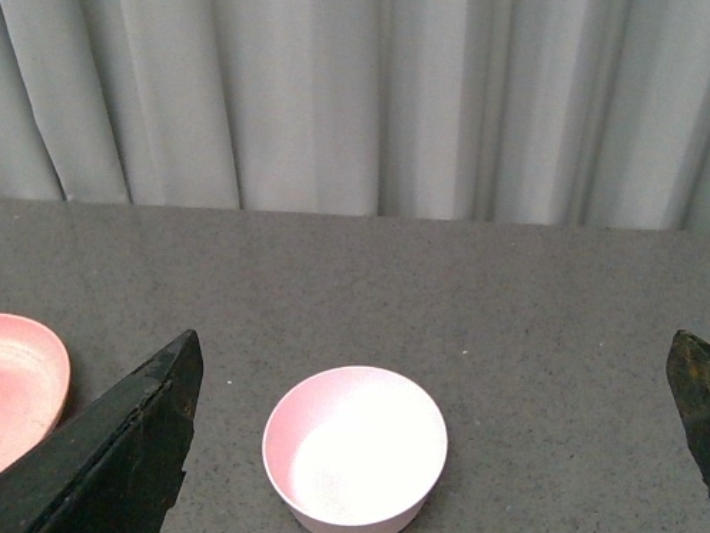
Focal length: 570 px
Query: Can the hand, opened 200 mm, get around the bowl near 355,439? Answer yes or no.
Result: yes
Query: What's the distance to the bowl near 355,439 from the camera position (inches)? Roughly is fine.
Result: Its depth is about 17 in.
